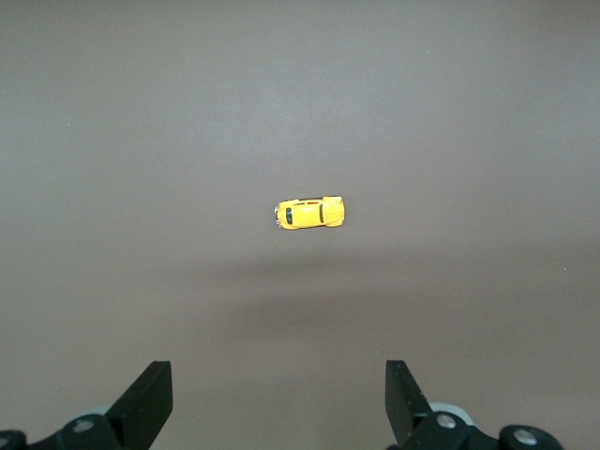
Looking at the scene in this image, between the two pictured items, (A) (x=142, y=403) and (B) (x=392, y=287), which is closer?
(A) (x=142, y=403)

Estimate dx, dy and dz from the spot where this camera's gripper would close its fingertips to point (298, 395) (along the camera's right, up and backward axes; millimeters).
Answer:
(3, -230, -472)

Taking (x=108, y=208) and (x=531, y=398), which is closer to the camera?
(x=108, y=208)

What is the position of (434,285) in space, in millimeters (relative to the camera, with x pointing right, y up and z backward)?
(221, -95, -609)

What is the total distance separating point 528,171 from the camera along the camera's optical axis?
0.582m

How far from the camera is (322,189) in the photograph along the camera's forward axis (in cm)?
58.6

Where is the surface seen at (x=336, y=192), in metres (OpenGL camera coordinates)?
(0.053, 0.059, -0.586)

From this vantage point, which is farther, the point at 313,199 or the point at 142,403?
the point at 313,199

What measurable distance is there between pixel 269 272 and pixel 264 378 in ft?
0.625

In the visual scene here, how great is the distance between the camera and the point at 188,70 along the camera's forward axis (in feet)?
1.827

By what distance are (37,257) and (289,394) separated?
0.483 m

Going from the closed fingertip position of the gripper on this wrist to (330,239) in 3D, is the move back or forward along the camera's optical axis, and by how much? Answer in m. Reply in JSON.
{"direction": "forward", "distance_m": 0.433}

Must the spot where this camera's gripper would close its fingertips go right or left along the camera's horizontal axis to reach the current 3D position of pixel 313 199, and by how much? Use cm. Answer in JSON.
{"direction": "right", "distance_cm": 2.8}

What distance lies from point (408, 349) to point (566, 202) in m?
0.356

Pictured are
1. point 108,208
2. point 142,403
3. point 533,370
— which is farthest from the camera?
point 533,370

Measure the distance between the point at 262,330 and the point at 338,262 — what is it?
174mm

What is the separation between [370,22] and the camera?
0.549 m

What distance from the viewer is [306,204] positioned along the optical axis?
561 mm

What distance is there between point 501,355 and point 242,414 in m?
0.466

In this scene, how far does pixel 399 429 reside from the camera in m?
0.134

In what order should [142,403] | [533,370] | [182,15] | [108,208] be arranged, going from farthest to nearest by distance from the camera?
[533,370]
[108,208]
[182,15]
[142,403]

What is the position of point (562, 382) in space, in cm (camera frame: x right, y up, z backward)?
(45.9, -27.0, -63.5)

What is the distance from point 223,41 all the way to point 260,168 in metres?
0.199

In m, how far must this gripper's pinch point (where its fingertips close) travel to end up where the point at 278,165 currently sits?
0.447

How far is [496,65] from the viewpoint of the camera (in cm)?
55.8

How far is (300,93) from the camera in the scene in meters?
0.563

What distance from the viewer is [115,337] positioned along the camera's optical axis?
619mm
